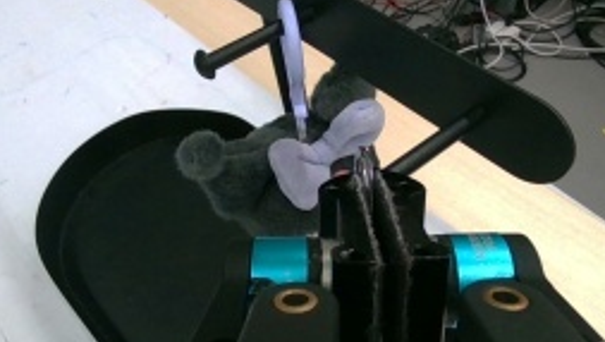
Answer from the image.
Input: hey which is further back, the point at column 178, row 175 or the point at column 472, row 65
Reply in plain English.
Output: Looks like the point at column 178, row 175.
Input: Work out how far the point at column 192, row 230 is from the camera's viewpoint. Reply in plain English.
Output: Estimated at 13.4 inches.
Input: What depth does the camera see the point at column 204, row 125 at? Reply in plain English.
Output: Around 14.7 inches.
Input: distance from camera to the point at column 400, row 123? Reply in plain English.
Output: About 15.7 inches from the camera.
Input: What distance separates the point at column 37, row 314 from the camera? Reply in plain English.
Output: 12.3 inches.
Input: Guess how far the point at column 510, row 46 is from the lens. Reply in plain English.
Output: Around 56.3 inches.
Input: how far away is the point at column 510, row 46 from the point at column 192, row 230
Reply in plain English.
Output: 52.0 inches
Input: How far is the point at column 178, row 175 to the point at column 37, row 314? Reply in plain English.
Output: The distance is about 4.9 inches.
